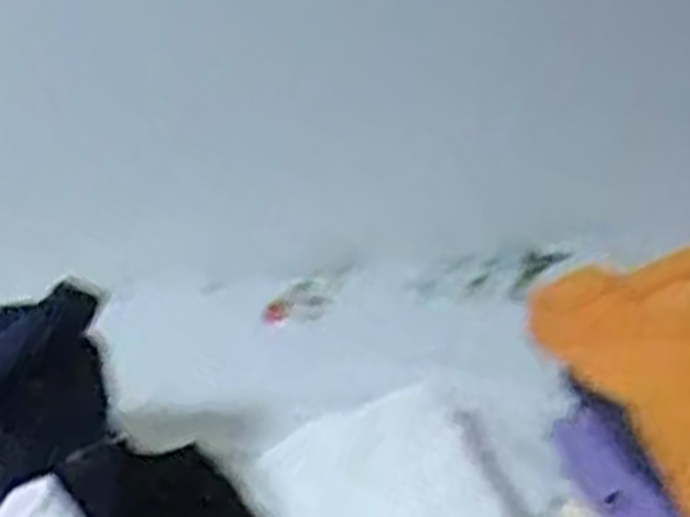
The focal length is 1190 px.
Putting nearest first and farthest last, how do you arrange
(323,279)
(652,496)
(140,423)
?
(652,496) < (140,423) < (323,279)

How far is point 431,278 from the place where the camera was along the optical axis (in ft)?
3.597

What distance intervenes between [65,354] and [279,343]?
36.0 centimetres

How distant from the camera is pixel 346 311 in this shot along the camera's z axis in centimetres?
103.3

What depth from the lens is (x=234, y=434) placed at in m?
0.888

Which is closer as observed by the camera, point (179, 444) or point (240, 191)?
point (179, 444)

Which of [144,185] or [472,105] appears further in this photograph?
[144,185]

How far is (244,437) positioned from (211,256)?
21.9cm

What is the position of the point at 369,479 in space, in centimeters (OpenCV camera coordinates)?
(1.6, 14.5, 77.3)

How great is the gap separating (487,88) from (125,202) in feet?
1.108

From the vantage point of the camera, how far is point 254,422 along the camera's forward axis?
918mm

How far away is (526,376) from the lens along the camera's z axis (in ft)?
2.887

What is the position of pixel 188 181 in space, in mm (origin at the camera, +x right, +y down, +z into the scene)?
(-127, -63, 965)

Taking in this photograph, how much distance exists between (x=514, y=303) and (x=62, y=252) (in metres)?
0.402

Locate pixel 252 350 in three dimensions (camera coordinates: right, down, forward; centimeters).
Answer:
(-8.5, 8.5, 108.9)

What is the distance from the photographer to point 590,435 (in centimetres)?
76.4

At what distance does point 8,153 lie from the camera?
3.156 ft

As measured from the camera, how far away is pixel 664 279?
2.605 ft

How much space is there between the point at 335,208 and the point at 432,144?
4.92 inches

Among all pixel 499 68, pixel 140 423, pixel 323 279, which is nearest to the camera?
pixel 499 68

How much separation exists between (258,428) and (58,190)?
27.5 cm

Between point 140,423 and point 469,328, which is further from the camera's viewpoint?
point 469,328

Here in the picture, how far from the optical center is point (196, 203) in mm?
995
